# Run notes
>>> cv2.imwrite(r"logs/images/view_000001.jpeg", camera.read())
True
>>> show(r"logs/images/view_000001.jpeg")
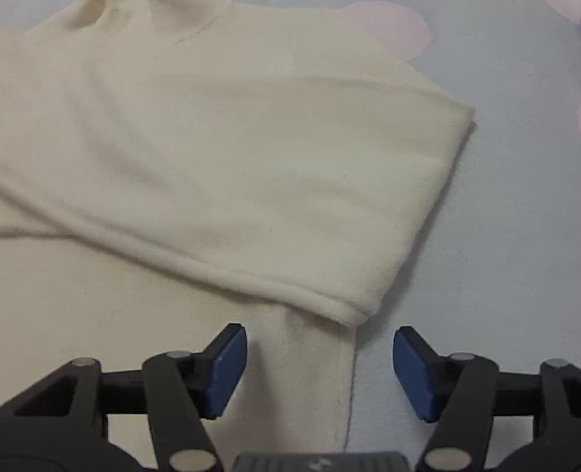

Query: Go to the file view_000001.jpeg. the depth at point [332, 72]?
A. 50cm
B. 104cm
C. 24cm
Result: C
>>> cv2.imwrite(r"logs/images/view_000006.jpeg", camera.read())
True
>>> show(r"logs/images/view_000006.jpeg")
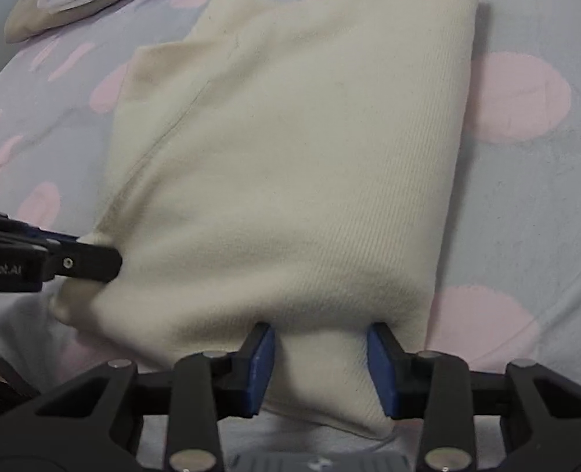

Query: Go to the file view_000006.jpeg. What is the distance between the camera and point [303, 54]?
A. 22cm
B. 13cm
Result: A
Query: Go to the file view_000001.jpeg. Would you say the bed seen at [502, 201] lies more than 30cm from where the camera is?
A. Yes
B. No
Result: B
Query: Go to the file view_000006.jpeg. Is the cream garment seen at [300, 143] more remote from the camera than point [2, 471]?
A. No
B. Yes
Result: B
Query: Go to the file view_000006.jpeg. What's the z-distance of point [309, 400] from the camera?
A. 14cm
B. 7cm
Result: A
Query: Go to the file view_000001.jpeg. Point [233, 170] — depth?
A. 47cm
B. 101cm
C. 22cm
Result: C
